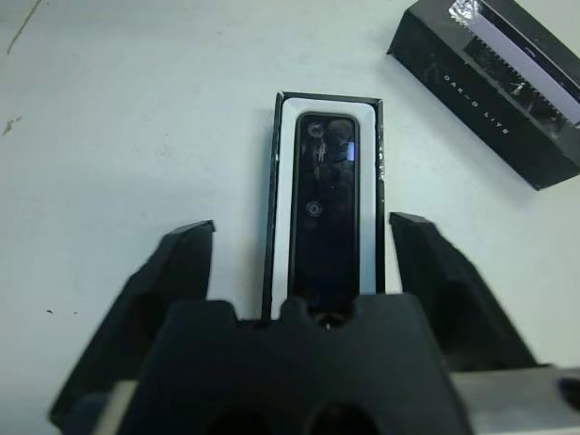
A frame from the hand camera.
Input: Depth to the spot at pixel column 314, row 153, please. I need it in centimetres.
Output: I'd say 12.3cm.
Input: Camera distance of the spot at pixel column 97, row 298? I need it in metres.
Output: Close to 0.126m.
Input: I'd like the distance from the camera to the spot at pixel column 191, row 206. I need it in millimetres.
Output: Roughly 137mm from the viewpoint.
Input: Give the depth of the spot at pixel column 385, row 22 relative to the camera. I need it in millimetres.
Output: Around 166mm.
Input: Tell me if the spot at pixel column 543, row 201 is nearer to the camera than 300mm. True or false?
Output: true
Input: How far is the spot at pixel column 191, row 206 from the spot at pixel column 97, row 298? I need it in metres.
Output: Estimated: 0.058m.
